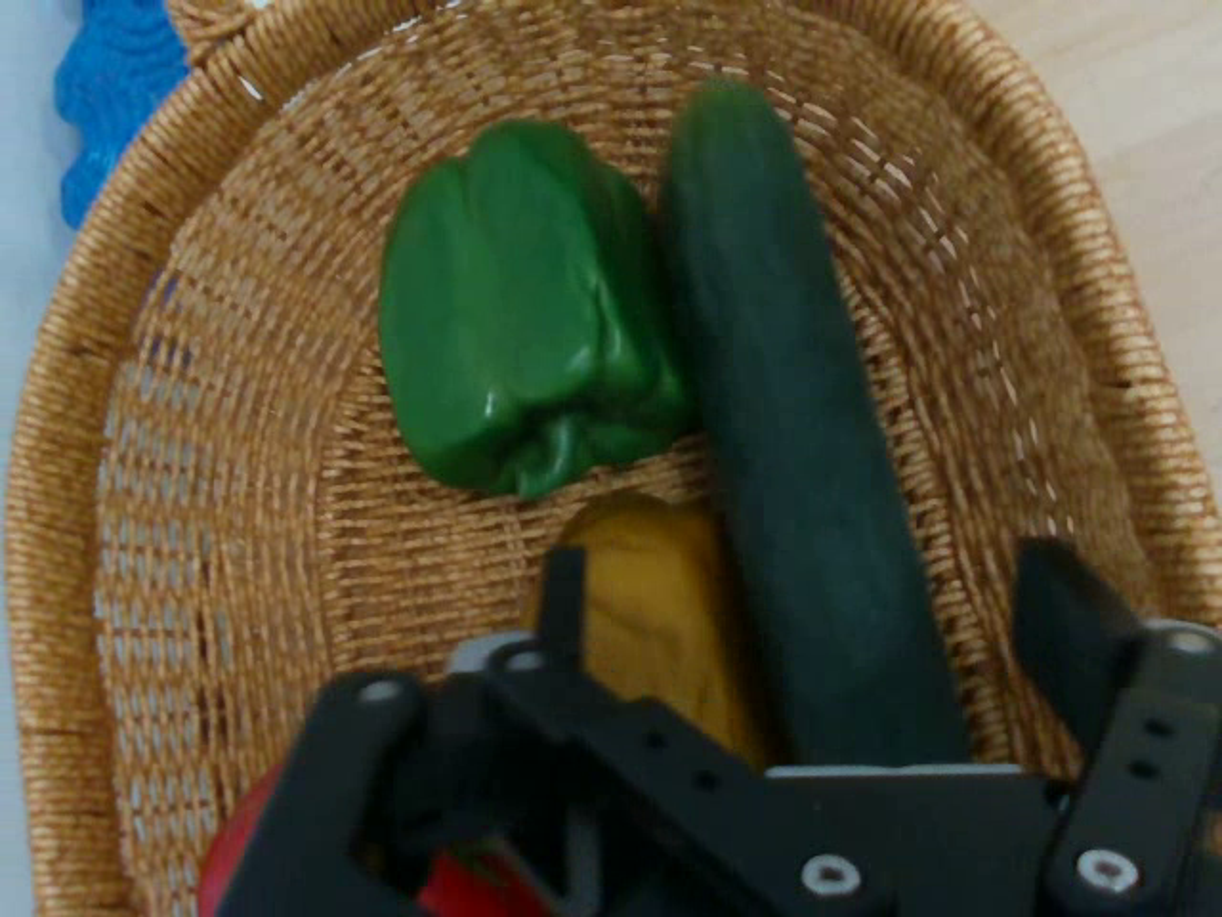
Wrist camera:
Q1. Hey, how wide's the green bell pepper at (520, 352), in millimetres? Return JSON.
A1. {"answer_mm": 73}

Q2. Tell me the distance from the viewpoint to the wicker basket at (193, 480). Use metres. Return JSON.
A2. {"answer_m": 0.322}

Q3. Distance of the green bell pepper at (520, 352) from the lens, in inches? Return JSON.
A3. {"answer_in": 10.5}

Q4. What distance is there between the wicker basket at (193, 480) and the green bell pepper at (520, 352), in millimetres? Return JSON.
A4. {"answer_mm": 113}

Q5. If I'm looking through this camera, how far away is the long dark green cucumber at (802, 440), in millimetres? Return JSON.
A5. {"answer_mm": 231}

